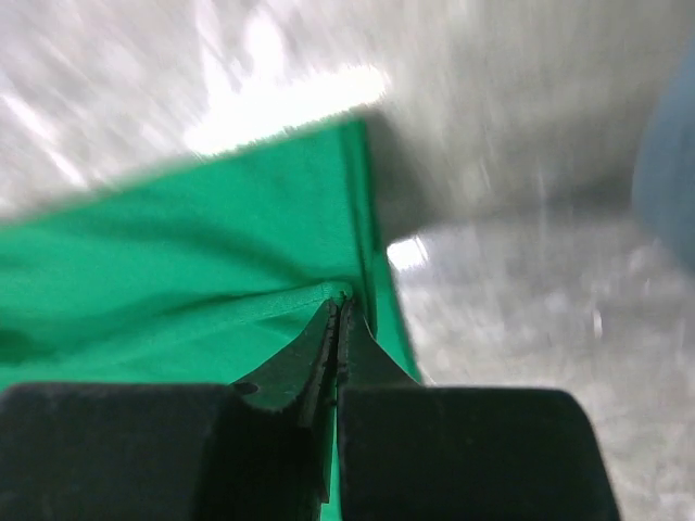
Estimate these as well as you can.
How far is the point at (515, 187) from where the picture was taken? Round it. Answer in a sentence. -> The point at (515, 187) sits 0.17 m from the camera.
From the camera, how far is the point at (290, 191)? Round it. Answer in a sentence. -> The point at (290, 191) lies at roughly 0.21 m from the camera.
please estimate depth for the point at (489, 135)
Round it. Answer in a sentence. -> The point at (489, 135) lies at roughly 0.17 m from the camera.
